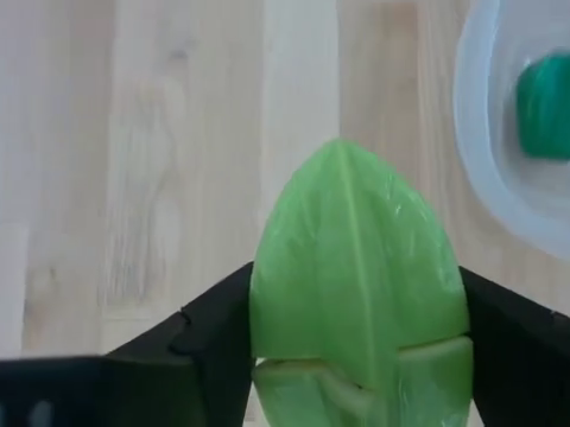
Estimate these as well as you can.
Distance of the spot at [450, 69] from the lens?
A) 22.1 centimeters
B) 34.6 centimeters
A)
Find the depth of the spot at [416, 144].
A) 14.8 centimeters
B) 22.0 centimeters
B)
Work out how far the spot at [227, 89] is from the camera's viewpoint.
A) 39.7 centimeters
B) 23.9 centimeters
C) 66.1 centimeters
B)
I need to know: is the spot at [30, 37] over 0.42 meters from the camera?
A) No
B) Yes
A)
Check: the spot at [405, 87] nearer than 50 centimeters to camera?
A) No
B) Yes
B)
